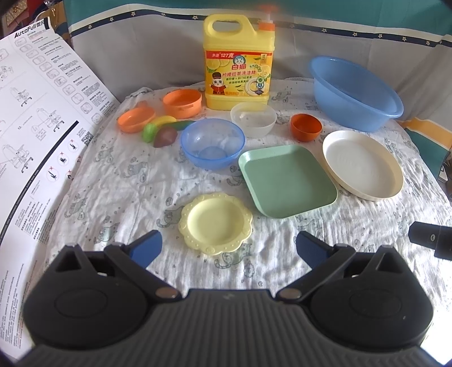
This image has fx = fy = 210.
- How far should the jaws open to grab the small yellow scalloped plate @ (215, 223)? Reply in plain English.
- Width-wise, the small yellow scalloped plate @ (215, 223) comes in at 0.099 m.
- What's the range from the camera to the green square plate @ (286, 180)? Reply in plain English.
- As far as I can tell, the green square plate @ (286, 180) is 0.335 m from the camera.
- Tell me how far into the scene the printed instruction sheet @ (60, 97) sits, measured from the camera. Reply in plain English.
- In this image, the depth of the printed instruction sheet is roughly 0.391 m.
